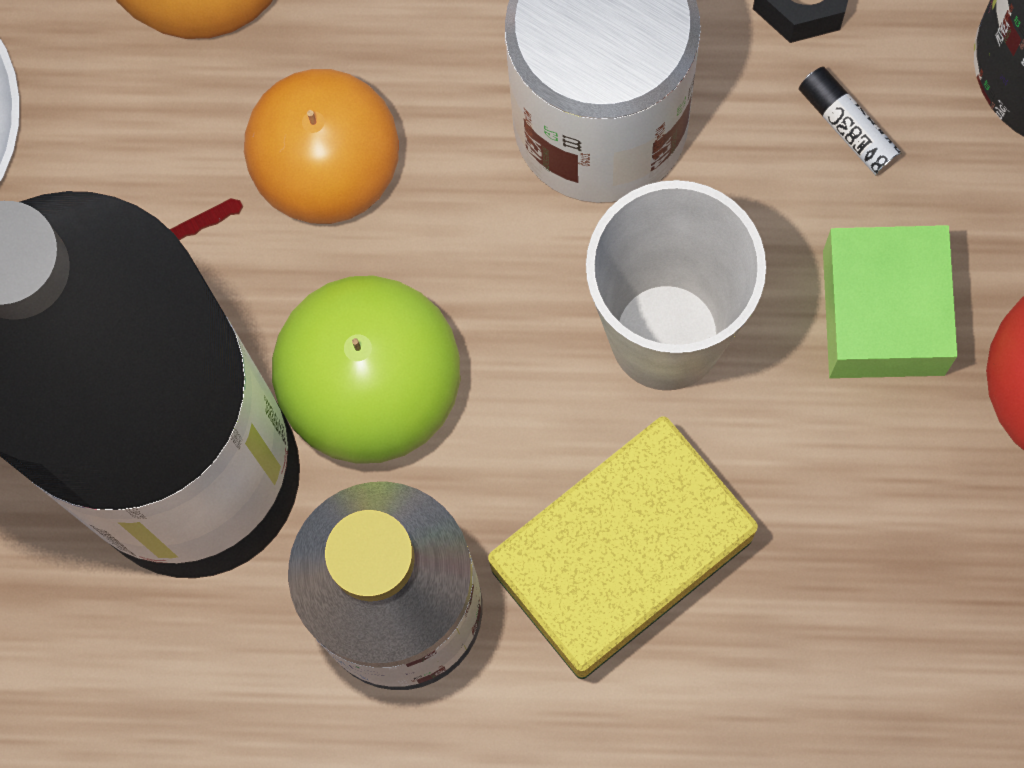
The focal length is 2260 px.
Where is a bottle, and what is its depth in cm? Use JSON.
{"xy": [135, 389], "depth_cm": 67.9}
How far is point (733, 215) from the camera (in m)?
0.842
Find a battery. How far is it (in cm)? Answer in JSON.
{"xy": [849, 121], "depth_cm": 93.9}
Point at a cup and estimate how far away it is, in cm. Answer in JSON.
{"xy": [674, 280], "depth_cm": 92.8}
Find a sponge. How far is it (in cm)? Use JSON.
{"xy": [622, 547], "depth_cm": 88.0}
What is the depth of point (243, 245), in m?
0.949
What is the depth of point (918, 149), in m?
0.949
